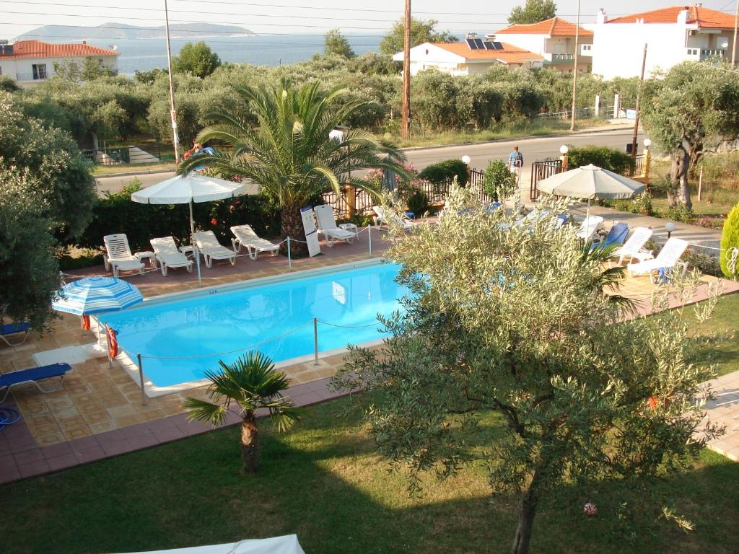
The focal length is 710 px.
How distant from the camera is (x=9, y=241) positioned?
25.4ft

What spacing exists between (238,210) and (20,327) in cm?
673

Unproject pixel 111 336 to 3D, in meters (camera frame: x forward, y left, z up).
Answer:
(11.15, 4.06, -0.94)

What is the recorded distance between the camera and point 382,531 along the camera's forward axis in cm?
729

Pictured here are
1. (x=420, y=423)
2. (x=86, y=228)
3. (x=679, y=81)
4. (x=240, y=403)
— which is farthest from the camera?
(x=679, y=81)

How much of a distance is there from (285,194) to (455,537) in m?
10.9

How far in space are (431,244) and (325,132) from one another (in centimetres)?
1113

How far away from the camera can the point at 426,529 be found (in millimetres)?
7320

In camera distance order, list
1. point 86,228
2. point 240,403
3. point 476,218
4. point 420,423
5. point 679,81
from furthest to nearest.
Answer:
point 679,81, point 86,228, point 240,403, point 476,218, point 420,423

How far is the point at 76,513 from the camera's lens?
754cm

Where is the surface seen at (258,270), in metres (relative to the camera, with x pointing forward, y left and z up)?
(16.03, 2.50, 0.14)

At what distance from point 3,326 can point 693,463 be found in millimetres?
10756

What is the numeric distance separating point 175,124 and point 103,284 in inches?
610

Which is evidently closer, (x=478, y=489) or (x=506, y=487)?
(x=506, y=487)

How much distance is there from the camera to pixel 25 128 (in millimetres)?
13312

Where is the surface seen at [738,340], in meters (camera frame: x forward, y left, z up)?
(11.84, -6.17, -1.05)

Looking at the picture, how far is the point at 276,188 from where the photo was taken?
54.0 ft

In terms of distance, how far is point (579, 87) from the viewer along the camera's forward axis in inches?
2060

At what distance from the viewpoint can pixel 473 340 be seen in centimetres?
546

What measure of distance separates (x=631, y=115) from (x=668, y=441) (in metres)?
48.2

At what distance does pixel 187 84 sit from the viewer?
4244 cm

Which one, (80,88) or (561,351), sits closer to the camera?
(561,351)

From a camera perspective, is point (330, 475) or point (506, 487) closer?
point (506, 487)
